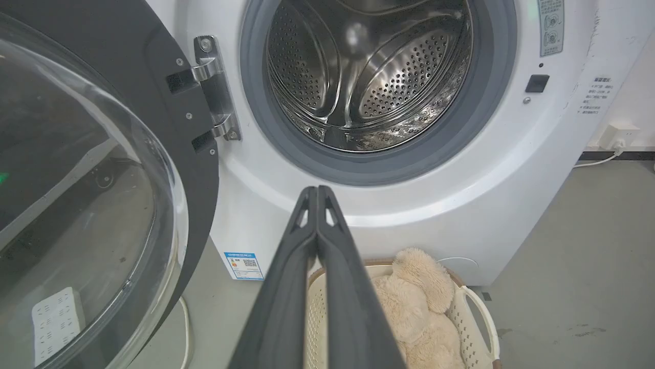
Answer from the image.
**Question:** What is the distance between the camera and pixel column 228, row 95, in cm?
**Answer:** It's about 33.6 cm away.

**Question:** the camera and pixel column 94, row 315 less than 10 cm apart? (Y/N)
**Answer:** N

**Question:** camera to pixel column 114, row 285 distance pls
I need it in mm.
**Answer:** Its depth is about 269 mm.

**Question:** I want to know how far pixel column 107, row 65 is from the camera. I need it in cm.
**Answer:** It's roughly 20.6 cm from the lens.

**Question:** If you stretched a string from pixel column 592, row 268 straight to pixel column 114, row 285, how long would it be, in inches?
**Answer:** Just about 38.7 in.

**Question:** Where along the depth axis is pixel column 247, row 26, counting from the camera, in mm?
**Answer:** Depth: 288 mm.

